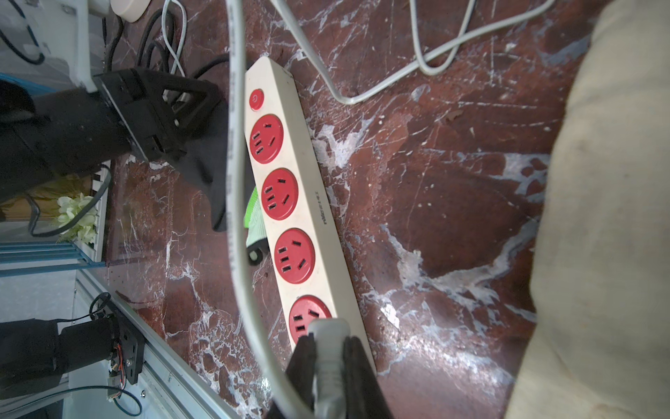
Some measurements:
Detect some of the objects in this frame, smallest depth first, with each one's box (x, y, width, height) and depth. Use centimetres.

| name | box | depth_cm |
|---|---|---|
| white cable | [409, 0, 67, 76] | 14.4 |
| white power strip | [245, 57, 130, 312] | 16.0 |
| green and black object | [244, 188, 26, 78] | 21.0 |
| white flower | [57, 193, 40, 50] | 45.5 |
| white power strip | [75, 160, 37, 102] | 46.5 |

